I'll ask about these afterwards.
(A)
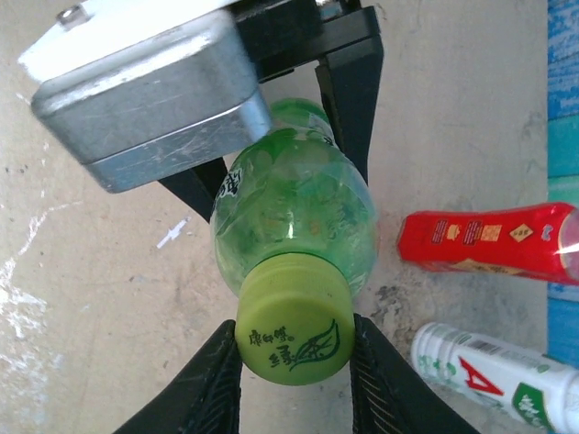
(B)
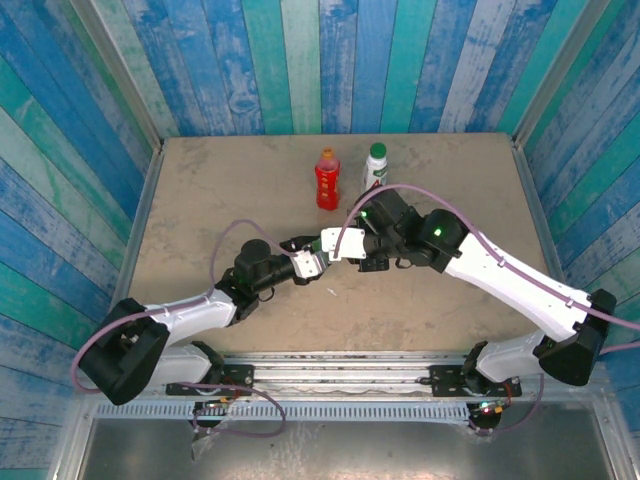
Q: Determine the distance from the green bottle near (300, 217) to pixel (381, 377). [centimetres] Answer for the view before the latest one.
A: About 5.1 cm
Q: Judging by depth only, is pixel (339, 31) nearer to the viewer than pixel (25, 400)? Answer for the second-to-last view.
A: Yes
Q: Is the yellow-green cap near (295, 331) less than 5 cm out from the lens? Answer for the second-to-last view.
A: No
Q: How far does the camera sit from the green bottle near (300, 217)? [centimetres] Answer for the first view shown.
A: About 10.4 cm
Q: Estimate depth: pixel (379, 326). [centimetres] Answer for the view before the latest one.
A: About 40.2 cm
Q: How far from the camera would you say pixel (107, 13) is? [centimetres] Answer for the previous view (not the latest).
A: About 6.7 cm
